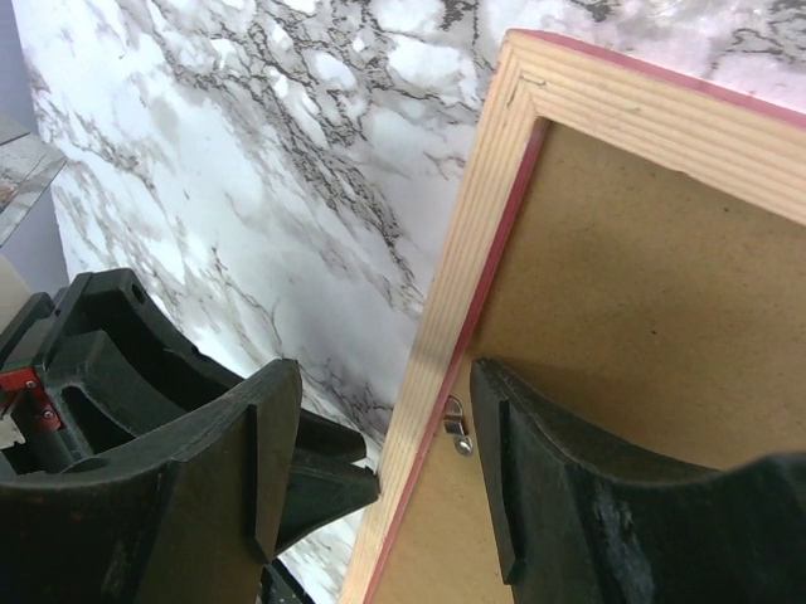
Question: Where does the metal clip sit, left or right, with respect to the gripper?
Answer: Right

